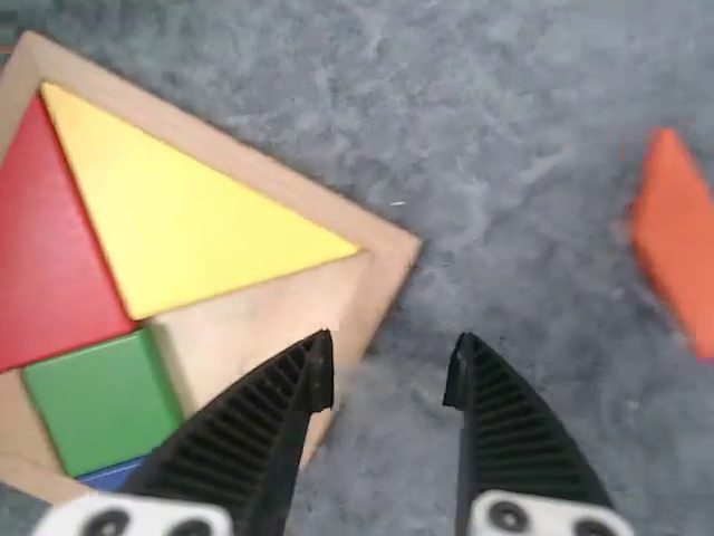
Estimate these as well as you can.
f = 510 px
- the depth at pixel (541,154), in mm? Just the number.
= 158
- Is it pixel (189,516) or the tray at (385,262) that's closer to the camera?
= pixel (189,516)
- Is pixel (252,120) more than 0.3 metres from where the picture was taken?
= no
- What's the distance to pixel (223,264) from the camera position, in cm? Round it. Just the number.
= 15
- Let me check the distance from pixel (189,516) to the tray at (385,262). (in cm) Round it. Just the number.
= 10
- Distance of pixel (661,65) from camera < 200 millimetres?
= yes
